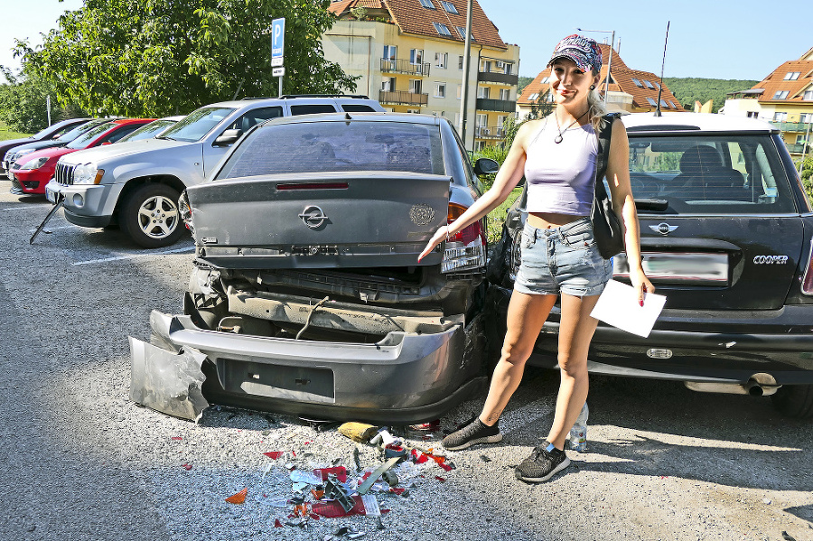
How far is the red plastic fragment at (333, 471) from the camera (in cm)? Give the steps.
Opposite edges: (315, 474), (346, 470)
Actual size ≈ 14.9 cm
Size in pixels = sqrt((346 - 315)^2 + (474 - 470)^2) = 31 px
Focal length ≈ 680 px
Depth = focal length * actual size / size in pixels = 680 * 14.9 / 31 = 326.8 cm
